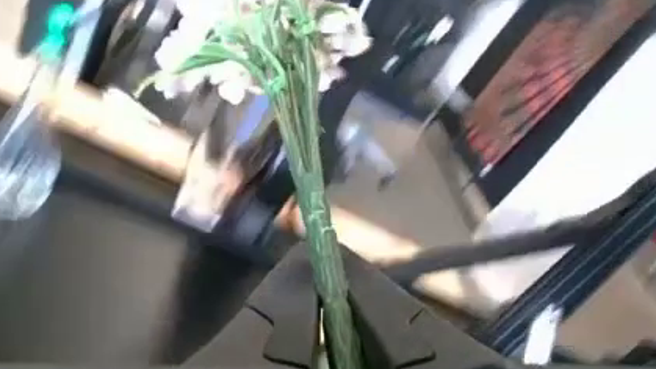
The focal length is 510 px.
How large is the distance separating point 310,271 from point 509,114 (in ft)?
12.17

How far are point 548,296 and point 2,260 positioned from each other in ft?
1.93

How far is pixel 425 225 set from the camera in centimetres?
303.6

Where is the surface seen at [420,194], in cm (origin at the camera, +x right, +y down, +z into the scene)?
(58.6, 6.5, 336.0)

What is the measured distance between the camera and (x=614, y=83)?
2872mm

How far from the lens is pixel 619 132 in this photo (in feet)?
8.96

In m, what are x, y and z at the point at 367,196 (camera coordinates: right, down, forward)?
(0.214, 0.067, 2.935)

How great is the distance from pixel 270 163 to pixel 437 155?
3.75m

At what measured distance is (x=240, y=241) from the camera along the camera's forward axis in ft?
1.86

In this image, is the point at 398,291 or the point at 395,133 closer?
the point at 398,291

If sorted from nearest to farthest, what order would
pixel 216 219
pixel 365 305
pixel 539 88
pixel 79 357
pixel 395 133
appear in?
pixel 365 305, pixel 79 357, pixel 216 219, pixel 539 88, pixel 395 133

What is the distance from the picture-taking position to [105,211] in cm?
50.7

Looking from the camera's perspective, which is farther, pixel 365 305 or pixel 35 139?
pixel 35 139

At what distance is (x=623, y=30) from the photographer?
2.92m

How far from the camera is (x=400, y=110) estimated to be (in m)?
2.97

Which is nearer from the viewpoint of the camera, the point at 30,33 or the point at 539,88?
the point at 30,33

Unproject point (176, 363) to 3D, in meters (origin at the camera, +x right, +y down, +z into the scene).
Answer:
(-0.128, 0.151, 0.417)

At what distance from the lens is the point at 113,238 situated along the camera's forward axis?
48.5cm

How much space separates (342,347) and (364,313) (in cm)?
1.2

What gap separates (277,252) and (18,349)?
292mm

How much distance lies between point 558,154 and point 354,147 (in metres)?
1.18

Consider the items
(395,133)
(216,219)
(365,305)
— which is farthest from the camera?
(395,133)

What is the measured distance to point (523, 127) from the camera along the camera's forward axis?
134.02 inches
